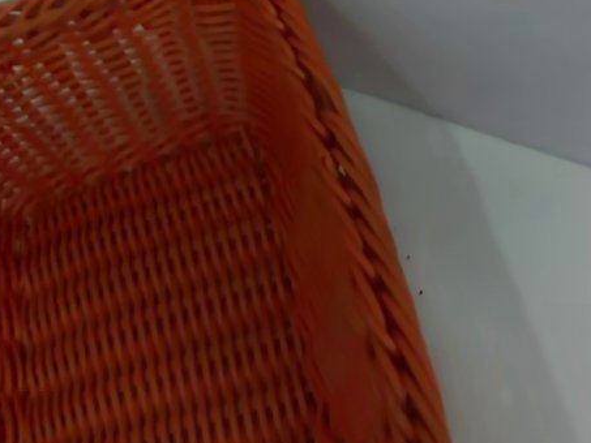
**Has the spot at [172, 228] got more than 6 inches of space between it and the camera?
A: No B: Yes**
B: Yes

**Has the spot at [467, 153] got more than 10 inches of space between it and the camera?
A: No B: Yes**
B: Yes

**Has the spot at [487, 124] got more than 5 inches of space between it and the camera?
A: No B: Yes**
B: Yes

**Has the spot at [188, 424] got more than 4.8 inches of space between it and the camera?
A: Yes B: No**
A: Yes

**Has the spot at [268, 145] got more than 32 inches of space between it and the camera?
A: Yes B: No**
B: No

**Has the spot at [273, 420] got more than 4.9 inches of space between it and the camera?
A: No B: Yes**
B: Yes

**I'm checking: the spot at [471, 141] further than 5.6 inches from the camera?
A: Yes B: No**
A: Yes

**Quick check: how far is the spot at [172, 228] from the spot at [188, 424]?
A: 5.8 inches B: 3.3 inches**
B: 3.3 inches

